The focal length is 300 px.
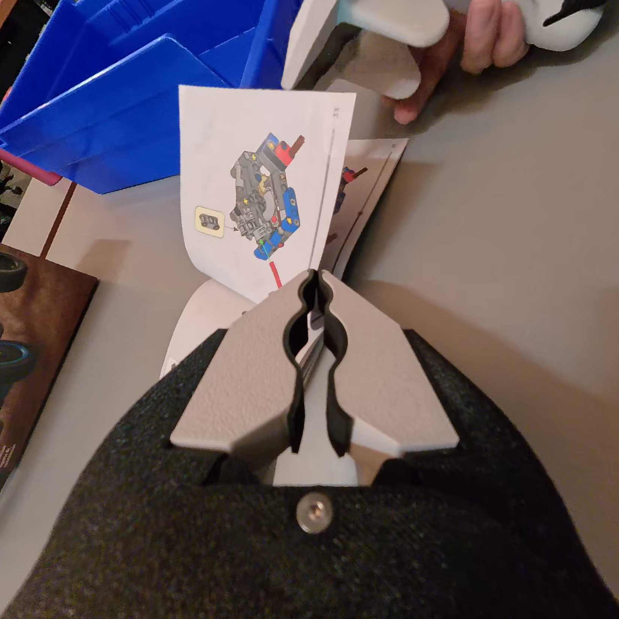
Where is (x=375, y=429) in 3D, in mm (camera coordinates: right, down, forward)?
(15, 26, 67)

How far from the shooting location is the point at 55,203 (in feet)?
1.461

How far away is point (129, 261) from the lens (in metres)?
0.309

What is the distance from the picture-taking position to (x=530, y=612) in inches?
1.57

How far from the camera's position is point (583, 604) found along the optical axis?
4.3 centimetres

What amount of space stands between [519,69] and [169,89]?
0.741 feet

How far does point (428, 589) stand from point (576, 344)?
0.132 meters

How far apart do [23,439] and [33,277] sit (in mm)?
149

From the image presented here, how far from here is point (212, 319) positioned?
21.4cm

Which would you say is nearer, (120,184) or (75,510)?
(75,510)

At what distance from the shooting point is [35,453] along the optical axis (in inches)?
11.08

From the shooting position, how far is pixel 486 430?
0.067m

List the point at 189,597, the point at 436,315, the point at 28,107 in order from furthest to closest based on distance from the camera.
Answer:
1. the point at 28,107
2. the point at 436,315
3. the point at 189,597

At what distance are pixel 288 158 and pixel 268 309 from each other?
0.260 ft

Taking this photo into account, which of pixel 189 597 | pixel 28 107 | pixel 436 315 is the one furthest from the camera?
pixel 28 107

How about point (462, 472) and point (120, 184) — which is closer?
point (462, 472)

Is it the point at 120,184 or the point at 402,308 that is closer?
the point at 402,308

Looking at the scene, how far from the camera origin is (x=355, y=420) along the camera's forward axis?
0.069m

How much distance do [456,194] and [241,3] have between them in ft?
1.094

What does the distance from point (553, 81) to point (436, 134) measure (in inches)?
2.52

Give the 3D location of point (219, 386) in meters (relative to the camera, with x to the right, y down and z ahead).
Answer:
(-0.023, 0.020, 0.078)

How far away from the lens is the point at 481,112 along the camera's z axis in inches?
7.08

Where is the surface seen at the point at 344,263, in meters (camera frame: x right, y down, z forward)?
(0.022, -0.028, 0.183)
